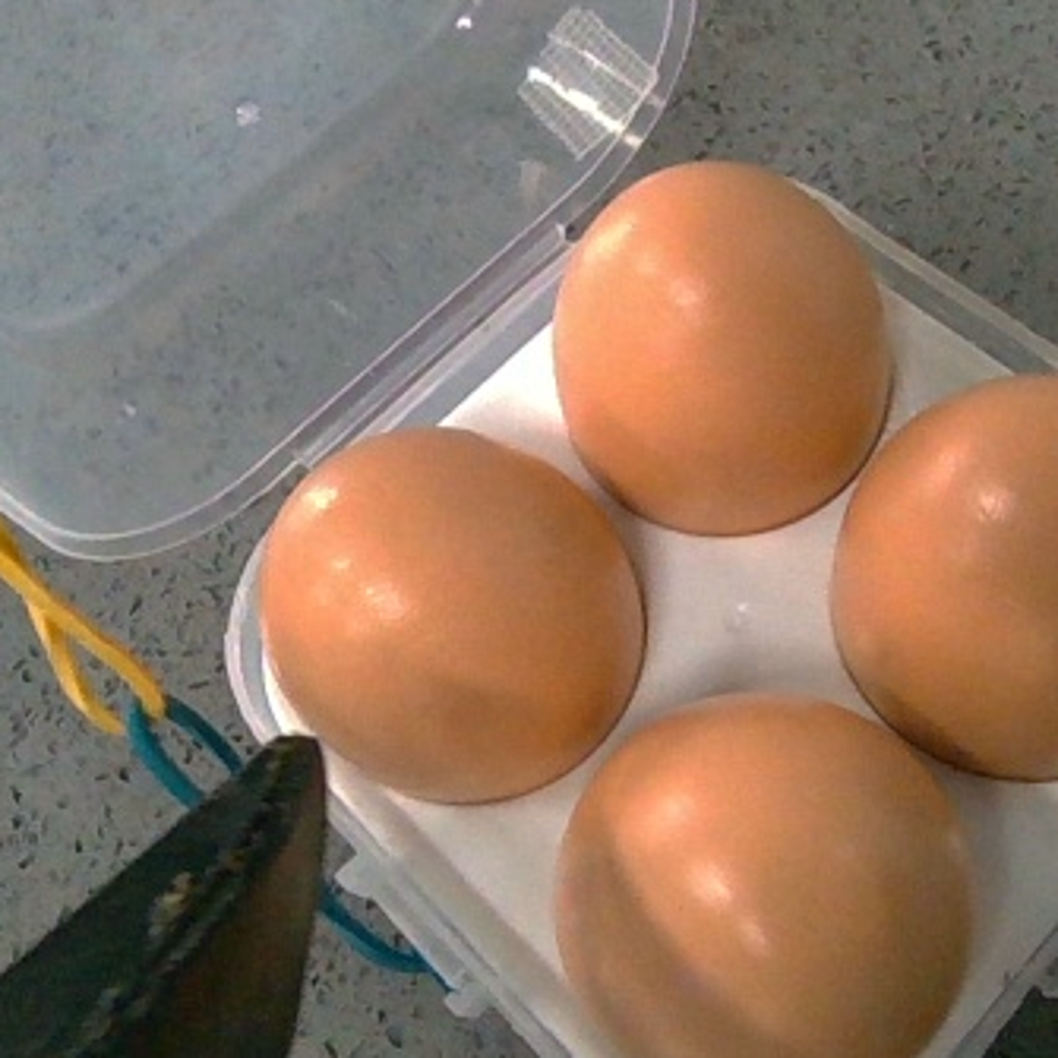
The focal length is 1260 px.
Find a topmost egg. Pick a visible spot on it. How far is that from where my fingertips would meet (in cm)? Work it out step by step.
Where the fingertips would meet: pixel (707, 778), depth ≈ 10.0 cm
Topmost egg: pixel (721, 320), depth ≈ 14.4 cm
Forward = object depth - fingertip depth = 14.4 - 10.0 = 4.4 cm
Right of the fingertips ≈ 0.5 cm
Down from the fingertips ≈ -4.2 cm
Total distance = √(forward² + right² + down²) = √(4.4² + 0.5² + (-4.2)²) = 6.1 cm
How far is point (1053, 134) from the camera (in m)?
0.222
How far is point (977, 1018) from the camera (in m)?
0.125
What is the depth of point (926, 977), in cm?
11.3
